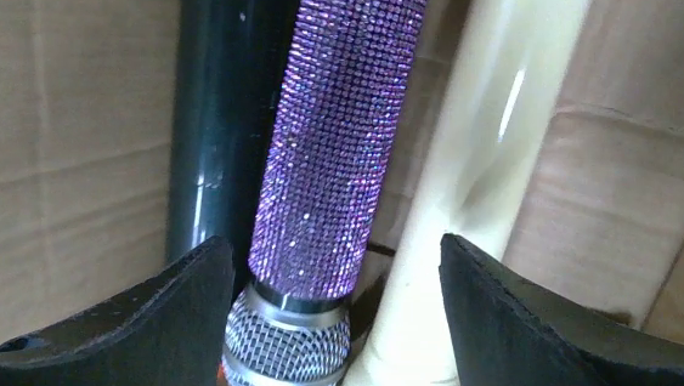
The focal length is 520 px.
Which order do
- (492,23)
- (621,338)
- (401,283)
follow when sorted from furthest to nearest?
(401,283) → (492,23) → (621,338)

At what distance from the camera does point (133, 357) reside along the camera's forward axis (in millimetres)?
77

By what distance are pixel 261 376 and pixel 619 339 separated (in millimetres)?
133

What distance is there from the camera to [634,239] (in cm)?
18.9

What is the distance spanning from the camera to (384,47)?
0.507 feet

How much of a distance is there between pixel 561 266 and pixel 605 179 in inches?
1.41

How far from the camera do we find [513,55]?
5.80 inches

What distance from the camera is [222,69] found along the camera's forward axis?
0.173 meters

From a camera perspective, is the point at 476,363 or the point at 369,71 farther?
the point at 369,71

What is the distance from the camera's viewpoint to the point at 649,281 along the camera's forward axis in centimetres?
19.1

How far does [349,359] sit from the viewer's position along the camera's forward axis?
7.88 inches

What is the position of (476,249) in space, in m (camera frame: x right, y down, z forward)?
(0.034, 0.014, 0.132)

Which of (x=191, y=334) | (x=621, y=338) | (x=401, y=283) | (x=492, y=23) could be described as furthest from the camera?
(x=401, y=283)

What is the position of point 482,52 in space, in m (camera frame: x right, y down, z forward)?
(0.040, -0.040, 0.150)

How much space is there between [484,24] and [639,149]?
7.7 centimetres

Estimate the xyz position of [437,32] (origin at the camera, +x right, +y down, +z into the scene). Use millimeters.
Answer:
(33, -56, 182)

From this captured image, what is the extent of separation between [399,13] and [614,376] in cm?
11.9

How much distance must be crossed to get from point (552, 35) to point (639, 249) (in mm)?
92

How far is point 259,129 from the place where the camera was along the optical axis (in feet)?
0.606

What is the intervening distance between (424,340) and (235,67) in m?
0.111

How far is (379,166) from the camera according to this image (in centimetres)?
17.1

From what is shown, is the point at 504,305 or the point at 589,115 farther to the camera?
the point at 589,115

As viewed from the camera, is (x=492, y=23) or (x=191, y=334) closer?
(x=191, y=334)
